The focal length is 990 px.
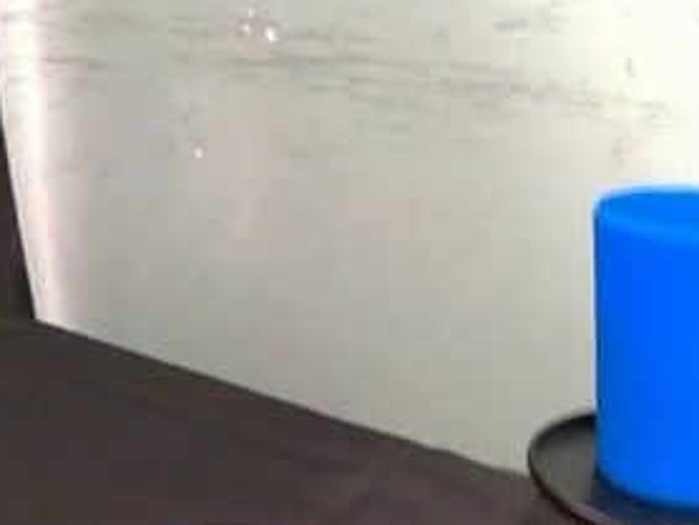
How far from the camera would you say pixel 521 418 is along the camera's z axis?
845 millimetres

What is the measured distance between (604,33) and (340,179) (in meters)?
0.247

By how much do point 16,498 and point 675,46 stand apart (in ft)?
1.711

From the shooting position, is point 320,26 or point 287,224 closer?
point 320,26

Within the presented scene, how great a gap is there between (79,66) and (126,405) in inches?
21.85

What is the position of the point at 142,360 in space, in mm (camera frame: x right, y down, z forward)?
(-134, 63, 629)

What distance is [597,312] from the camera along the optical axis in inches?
12.00

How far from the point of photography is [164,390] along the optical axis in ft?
1.929

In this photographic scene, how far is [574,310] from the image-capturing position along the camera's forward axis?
0.798m

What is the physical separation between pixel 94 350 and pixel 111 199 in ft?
1.391

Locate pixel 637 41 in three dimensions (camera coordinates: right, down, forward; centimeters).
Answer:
(19.1, -14.9, 72.7)

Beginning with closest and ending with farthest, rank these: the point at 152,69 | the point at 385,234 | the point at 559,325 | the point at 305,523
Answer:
the point at 305,523
the point at 559,325
the point at 385,234
the point at 152,69

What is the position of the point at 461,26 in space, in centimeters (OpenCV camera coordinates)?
(8.1, -17.8, 78.9)

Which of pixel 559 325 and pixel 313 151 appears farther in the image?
pixel 313 151

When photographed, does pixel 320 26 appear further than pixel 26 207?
No

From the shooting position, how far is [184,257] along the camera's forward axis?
100.2 centimetres

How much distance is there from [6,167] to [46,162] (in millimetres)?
87

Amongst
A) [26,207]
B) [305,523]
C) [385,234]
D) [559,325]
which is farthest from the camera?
[26,207]

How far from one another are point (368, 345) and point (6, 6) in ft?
1.753

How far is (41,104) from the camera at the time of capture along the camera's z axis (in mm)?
1057

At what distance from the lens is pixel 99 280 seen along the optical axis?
3.547 feet

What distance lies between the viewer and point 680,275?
275 millimetres

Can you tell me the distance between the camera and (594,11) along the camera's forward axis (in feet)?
2.417
